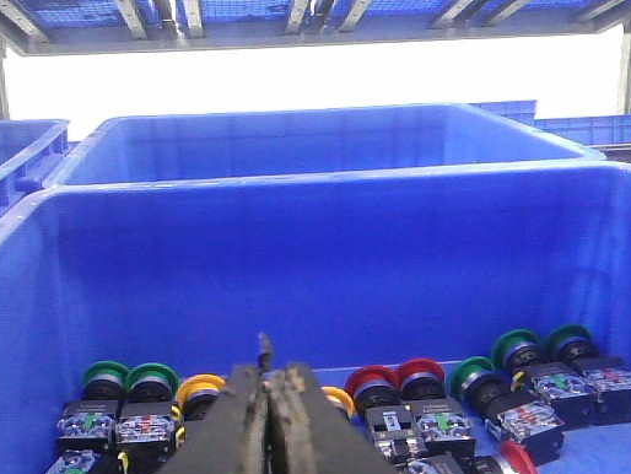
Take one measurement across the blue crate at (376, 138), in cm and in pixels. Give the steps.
True span ≈ 42.3 cm
Edge pixels: (71, 152), (539, 133)
Span in pixels = √((539 - 71)² + (152 - 133)²) = 468 px
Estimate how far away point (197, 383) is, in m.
0.417
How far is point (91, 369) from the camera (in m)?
0.432
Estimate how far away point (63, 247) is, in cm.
41.5
